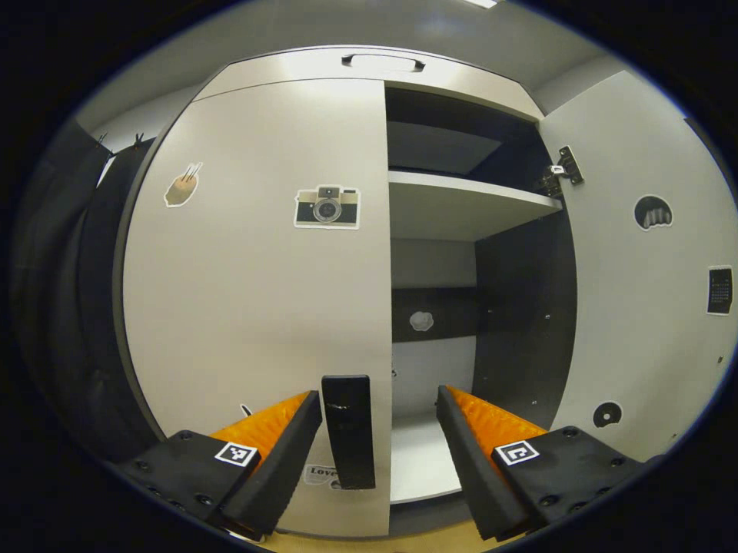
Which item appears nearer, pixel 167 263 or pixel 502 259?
pixel 167 263

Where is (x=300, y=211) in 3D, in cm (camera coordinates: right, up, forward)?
(-5.2, 5.6, 17.7)

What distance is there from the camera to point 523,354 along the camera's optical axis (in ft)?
1.022

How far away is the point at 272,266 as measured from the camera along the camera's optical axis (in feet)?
0.565

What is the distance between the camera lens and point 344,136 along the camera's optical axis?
185 mm

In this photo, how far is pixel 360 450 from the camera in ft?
0.440

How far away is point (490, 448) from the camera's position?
6.7cm

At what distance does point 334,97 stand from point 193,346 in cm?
29.9

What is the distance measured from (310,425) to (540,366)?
32.4 cm

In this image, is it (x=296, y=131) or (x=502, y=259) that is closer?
(x=296, y=131)

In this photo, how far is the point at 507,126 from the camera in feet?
0.851

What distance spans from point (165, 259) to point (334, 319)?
16.2cm

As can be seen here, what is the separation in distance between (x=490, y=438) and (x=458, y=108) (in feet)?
1.261

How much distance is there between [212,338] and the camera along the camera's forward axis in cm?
16.3

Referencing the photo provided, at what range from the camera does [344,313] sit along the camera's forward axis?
6.89 inches

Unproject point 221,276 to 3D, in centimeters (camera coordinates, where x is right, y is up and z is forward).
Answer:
(-11.5, 0.0, 16.7)
